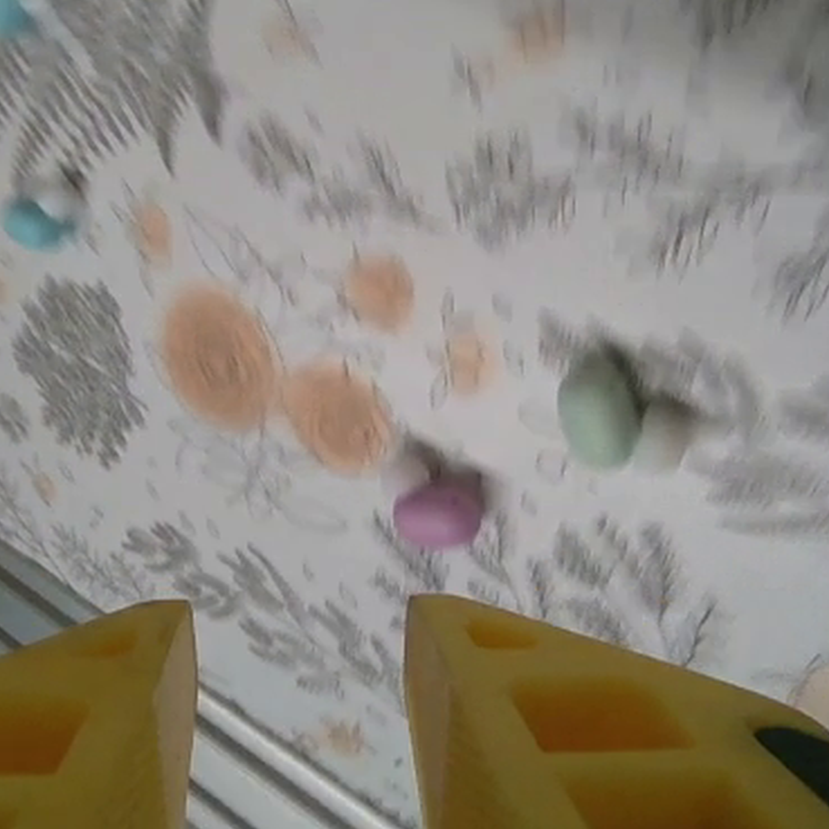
To make the blue earbud @ (37, 221) bump the loose pink earbud @ (436, 508) by a sideways shove, should the shove go rightward or leftward, as the camera sees it?
rightward
Asked which side of the mint earbud @ (596, 405) the loose pink earbud @ (436, 508) is on, which answer would be the truth, left or right?
left
To help a person at the camera spot the mint earbud @ (596, 405), should I tell them it's left or right of the blue earbud @ (37, 221)?
right
In image coordinates where y increases downward, which object has the bigger y value: the mint earbud @ (596, 405) or the blue earbud @ (37, 221)?
the mint earbud
